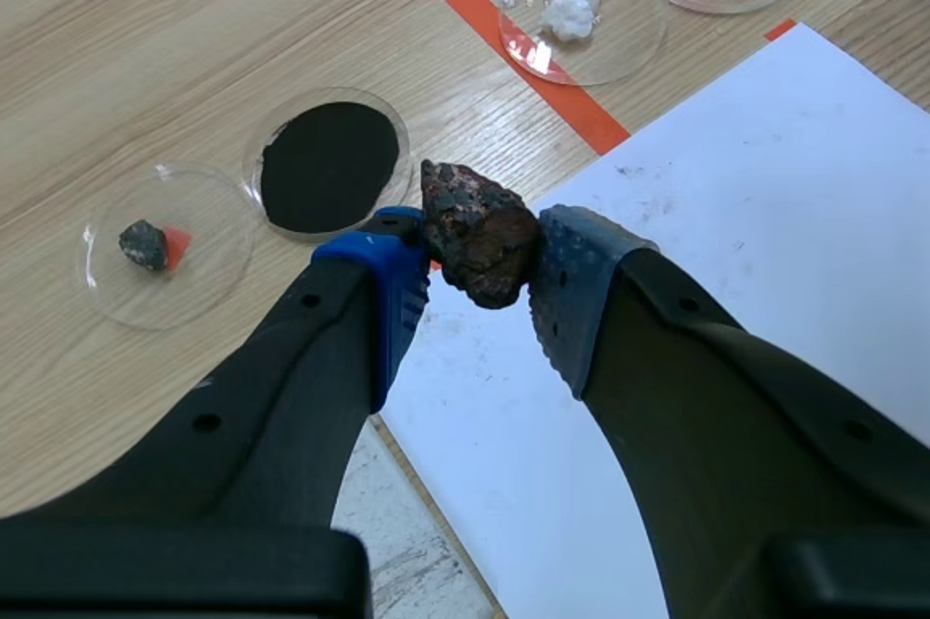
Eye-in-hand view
If the robot picked up the rough dark brown mineral at (479, 228), it would carry it to the dark rock at (142, 240) by moving it to the left in the frame.
Pushing the rough dark brown mineral at (479, 228) to the dark rock at (142, 240) moves it, in depth from the camera, farther
